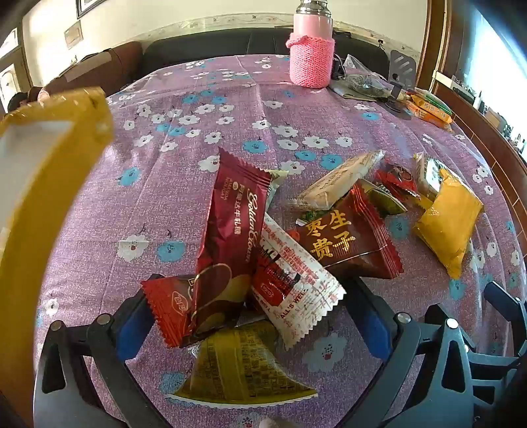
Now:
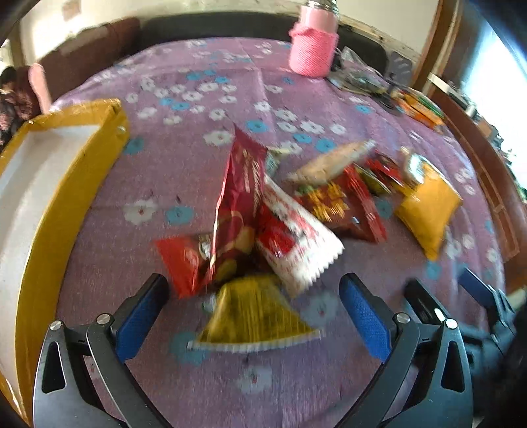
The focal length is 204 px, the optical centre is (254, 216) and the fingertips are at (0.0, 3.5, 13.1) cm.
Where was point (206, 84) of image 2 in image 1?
[203, 106]
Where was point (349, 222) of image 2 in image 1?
[355, 255]
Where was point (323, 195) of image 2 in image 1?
[323, 225]
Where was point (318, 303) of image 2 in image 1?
[323, 346]
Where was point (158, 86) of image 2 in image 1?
[155, 112]
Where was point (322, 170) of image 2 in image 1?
[324, 193]
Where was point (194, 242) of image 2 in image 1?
[183, 285]
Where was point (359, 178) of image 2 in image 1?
[367, 198]
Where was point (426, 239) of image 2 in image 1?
[447, 255]
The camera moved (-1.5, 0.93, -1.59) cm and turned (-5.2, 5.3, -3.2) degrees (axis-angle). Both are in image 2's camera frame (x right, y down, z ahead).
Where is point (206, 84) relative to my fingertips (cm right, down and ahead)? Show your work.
In image 1: (203, 106)
Lens distortion: too large to triangulate
Depth by eye ≈ 23.2 cm
Right of the camera ≈ -6.6 cm
Down from the camera ≈ -18.2 cm
Offset = (right, down, depth) − fingertips = (-6.6, -18.2, 23.2) − (0.0, 3.5, 13.1) = (-6.6, -21.7, 10.1) cm
Between the fingers? no
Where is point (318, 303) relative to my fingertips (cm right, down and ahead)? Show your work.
In image 1: (323, 346)
Lens distortion: too large to triangulate
Depth by eye ≈ 11.7 cm
Right of the camera ≈ 4.1 cm
Down from the camera ≈ 5.6 cm
Offset = (right, down, depth) − fingertips = (4.1, 5.6, 11.7) − (0.0, 3.5, 13.1) = (4.1, 2.1, -1.4) cm
Between the fingers? maybe
